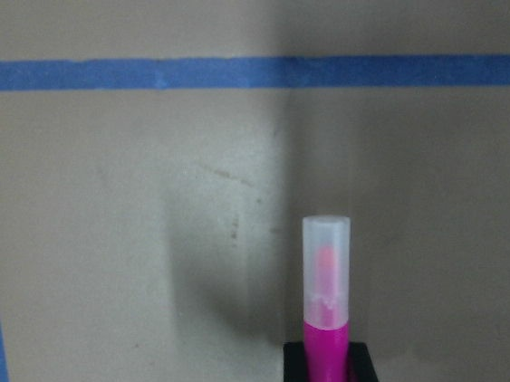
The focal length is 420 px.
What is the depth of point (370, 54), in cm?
14.1
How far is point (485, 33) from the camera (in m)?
0.137
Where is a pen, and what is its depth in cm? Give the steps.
Pixel: (324, 233)
Endpoints: (304, 324), (347, 324)
Span in the image = 347 − 304 = 43 px
Physical span ≈ 1.4 cm
Distance = focal length × physical span / span in the image = 420 × 1.4 / 43 = 13.7 cm
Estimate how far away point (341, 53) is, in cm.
14.1
